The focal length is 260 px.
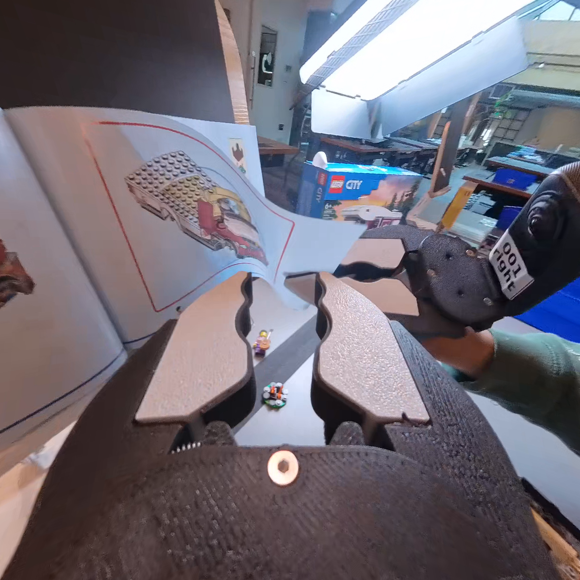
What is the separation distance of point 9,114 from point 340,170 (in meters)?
0.42

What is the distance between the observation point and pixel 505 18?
375 mm

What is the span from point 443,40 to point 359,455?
59.6cm

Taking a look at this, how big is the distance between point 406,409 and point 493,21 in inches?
22.97

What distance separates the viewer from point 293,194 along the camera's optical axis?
1660mm

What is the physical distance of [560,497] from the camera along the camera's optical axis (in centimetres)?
29.3

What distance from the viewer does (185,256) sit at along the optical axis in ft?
0.54

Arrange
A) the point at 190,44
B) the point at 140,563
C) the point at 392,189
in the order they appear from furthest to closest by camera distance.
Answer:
the point at 392,189 → the point at 190,44 → the point at 140,563

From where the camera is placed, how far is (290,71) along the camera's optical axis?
5.04m

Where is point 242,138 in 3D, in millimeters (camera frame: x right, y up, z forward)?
(-40, 126, 214)

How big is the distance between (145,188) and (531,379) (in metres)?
0.32

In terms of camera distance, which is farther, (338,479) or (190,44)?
(190,44)

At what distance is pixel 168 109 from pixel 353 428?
19.7 cm

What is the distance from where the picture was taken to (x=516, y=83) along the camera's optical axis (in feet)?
16.82

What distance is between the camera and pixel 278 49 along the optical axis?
465.5 cm

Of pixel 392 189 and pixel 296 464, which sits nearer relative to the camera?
pixel 296 464

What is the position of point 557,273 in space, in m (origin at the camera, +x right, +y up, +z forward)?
(0.151, 0.009, 0.148)

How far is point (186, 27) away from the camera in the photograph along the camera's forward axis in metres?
0.16

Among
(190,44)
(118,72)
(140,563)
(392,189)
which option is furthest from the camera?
(392,189)

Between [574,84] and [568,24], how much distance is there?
4.179 feet

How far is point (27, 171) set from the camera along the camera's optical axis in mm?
108

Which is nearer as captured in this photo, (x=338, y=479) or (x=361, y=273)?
(x=338, y=479)

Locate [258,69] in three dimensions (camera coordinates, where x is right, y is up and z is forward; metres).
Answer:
(-0.576, 3.877, 4.544)
